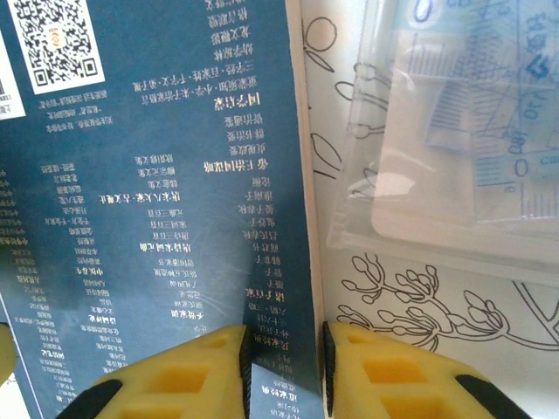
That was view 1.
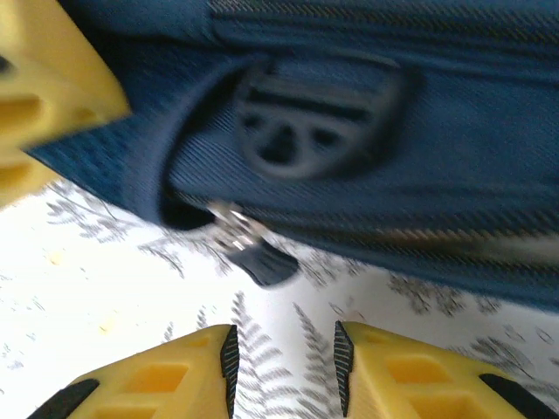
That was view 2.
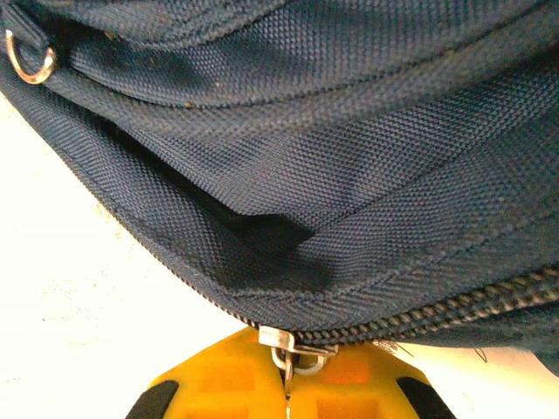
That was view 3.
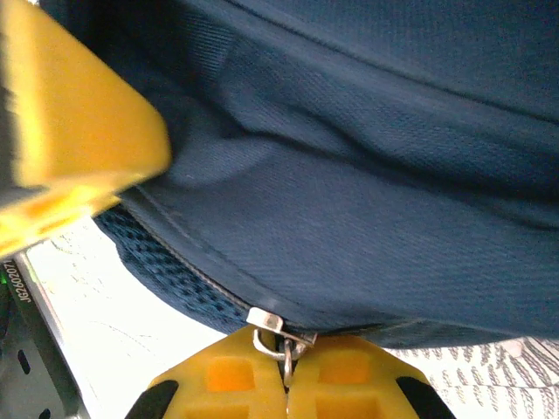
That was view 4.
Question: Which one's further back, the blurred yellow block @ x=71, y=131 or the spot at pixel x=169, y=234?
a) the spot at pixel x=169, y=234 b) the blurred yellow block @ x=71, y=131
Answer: a

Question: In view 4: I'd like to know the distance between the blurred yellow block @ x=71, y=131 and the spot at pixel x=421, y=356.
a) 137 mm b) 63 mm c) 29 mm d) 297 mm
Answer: a

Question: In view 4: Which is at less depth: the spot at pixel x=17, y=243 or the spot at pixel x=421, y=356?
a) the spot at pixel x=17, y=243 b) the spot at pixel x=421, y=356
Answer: a

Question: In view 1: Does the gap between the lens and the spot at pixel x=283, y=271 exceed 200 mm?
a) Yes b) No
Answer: b

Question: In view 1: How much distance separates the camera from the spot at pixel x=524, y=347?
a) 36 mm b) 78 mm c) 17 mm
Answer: b

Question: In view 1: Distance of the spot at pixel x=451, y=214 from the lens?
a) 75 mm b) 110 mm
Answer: a

